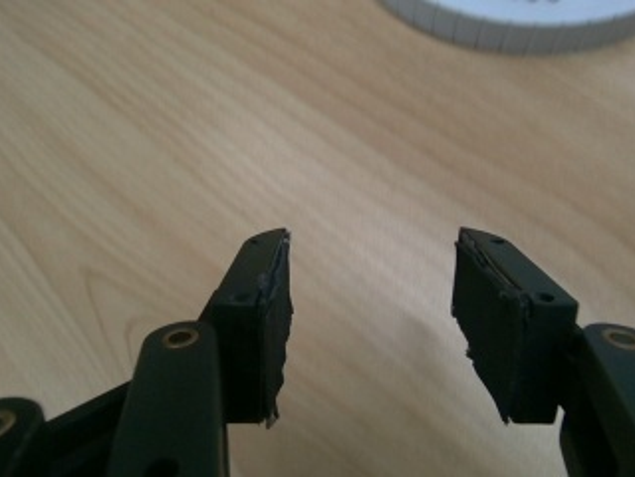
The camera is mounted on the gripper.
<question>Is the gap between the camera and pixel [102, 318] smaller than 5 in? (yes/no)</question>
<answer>No.</answer>
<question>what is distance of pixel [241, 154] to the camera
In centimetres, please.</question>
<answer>Its depth is about 18.0 cm.</answer>
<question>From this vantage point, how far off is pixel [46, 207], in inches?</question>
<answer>Close to 7.3 in.</answer>
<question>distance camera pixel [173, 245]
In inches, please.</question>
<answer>Roughly 6.7 in.</answer>
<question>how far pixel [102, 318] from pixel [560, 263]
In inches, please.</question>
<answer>Roughly 6.5 in in a straight line.</answer>
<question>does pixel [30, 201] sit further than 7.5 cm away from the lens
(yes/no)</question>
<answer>Yes.</answer>
